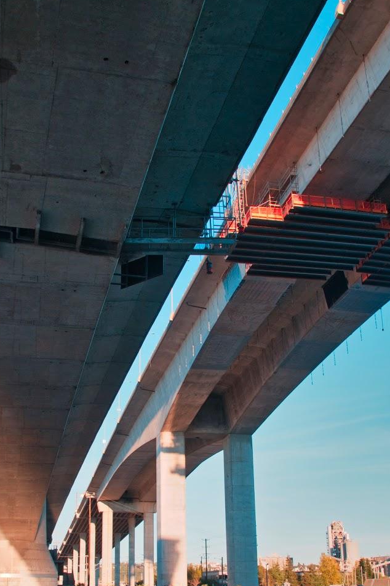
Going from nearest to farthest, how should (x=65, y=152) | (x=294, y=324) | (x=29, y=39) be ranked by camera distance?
(x=29, y=39) < (x=65, y=152) < (x=294, y=324)

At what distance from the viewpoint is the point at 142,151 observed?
11936 mm

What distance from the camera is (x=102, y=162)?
484 inches

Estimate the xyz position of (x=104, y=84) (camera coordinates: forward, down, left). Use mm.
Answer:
(10639, -3182, 1399)

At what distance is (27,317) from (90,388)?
42.4 ft

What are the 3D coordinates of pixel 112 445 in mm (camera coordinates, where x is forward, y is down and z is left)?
(75574, 17452, 9418)

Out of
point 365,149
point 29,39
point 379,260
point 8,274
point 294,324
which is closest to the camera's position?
point 29,39

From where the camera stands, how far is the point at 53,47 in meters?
10.0

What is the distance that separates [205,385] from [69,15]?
43.4 m

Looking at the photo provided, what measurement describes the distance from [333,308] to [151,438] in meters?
27.0

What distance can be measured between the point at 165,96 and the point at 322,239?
22708 millimetres

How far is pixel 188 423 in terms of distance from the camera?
58333 millimetres

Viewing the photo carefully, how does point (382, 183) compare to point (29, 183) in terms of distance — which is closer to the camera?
point (29, 183)

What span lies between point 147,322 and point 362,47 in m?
12.8

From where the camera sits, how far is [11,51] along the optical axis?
10.1m

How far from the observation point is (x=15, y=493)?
1321 inches

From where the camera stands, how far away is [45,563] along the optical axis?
40.0 meters

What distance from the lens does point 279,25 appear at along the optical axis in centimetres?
1339

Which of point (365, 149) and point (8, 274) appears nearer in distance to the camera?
point (8, 274)

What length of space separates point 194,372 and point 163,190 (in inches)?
1321

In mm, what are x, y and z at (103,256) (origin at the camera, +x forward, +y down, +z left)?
(15171, -789, 2067)

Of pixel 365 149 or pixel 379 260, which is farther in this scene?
pixel 379 260

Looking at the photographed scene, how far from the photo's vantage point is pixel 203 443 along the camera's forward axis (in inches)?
2675
